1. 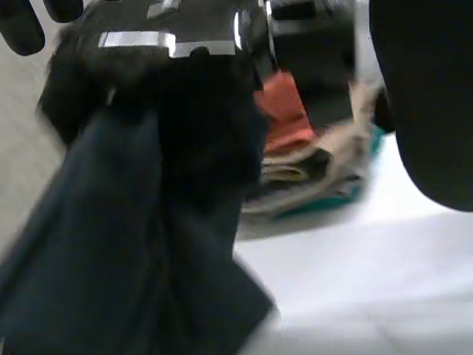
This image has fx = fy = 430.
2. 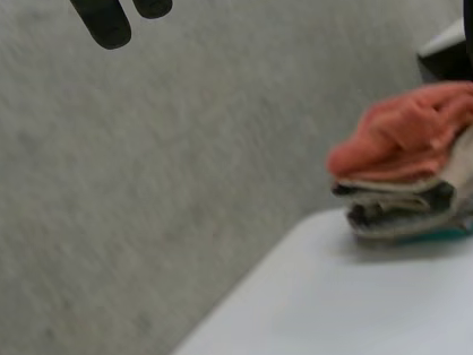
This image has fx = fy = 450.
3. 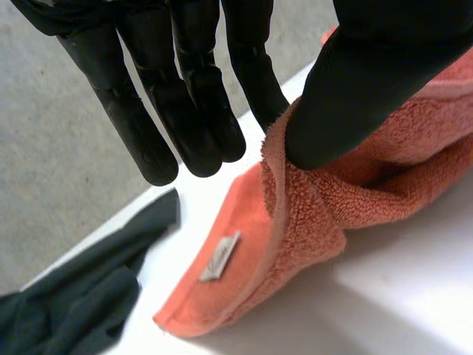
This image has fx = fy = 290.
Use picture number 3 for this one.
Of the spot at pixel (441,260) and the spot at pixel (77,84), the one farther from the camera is the spot at pixel (77,84).
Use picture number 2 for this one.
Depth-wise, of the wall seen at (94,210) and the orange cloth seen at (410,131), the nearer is the orange cloth.
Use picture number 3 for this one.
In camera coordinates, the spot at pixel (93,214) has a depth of 65 cm.
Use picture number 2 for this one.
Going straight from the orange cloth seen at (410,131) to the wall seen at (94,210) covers 48 cm.
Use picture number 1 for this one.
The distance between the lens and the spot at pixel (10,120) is 68 cm.
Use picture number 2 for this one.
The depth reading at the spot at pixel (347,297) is 61 cm.
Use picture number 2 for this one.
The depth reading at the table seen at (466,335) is 43 cm.
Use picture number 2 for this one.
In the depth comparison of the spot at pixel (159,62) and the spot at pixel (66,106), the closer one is the spot at pixel (66,106).
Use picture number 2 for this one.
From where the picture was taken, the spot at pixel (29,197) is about 65 cm away.
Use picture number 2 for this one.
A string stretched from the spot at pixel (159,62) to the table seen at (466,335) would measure 67 cm.
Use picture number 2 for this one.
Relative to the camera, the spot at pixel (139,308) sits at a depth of 73 cm.
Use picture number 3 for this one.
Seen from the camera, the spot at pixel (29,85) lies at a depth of 57 cm.
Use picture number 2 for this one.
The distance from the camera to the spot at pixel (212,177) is 87 cm.
